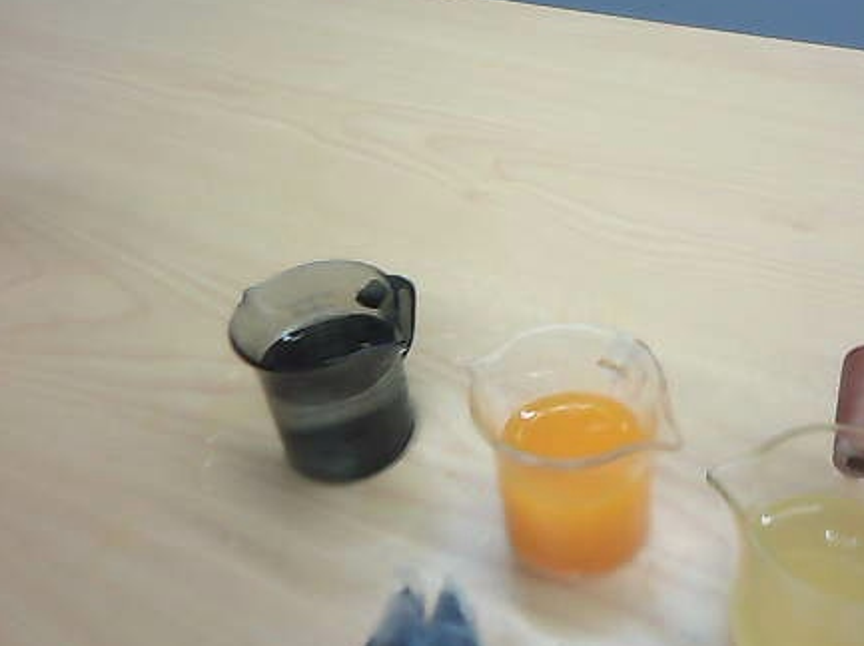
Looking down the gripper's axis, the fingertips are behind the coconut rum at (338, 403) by 7 in.
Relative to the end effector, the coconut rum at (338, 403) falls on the left.
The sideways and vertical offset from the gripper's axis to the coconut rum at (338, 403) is 2 in left and 5 in down.
